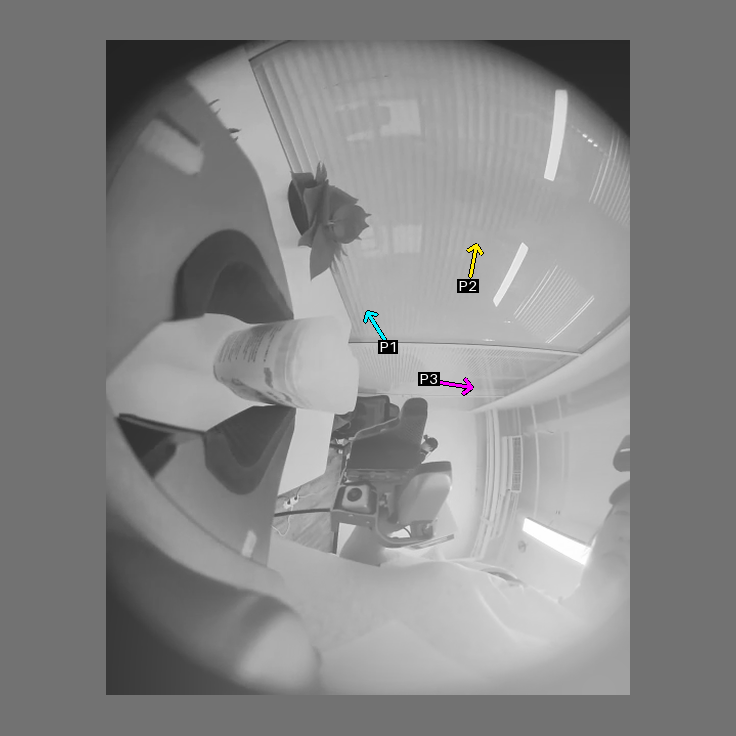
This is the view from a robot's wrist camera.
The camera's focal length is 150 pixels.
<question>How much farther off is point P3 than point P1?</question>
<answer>644 mm</answer>
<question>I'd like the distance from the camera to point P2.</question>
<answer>305 mm</answer>
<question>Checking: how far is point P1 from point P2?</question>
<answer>461 mm</answer>
